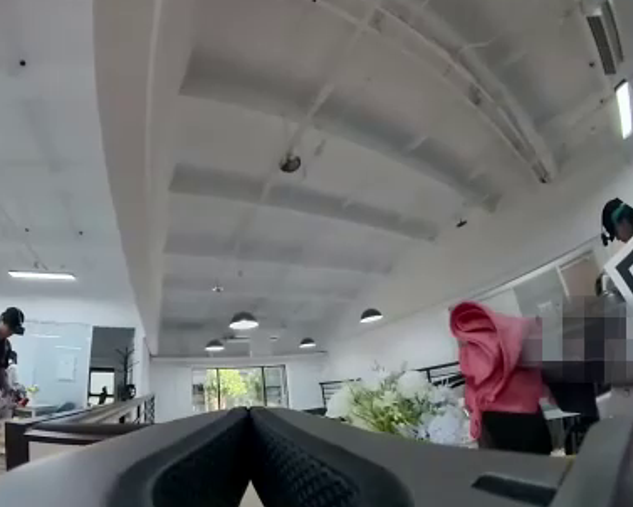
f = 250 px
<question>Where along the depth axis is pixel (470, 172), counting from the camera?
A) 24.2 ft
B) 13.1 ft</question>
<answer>B) 13.1 ft</answer>
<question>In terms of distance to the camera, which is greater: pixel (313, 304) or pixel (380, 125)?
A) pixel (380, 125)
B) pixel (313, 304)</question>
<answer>B) pixel (313, 304)</answer>
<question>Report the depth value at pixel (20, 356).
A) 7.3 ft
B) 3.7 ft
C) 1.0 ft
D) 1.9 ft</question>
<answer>A) 7.3 ft</answer>
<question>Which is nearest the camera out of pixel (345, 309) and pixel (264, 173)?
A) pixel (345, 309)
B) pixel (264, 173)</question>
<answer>B) pixel (264, 173)</answer>
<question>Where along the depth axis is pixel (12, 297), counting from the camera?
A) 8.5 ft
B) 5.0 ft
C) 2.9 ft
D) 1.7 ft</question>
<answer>A) 8.5 ft</answer>
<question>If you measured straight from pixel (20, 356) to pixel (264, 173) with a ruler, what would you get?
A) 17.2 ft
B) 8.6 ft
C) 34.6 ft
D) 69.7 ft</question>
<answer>A) 17.2 ft</answer>
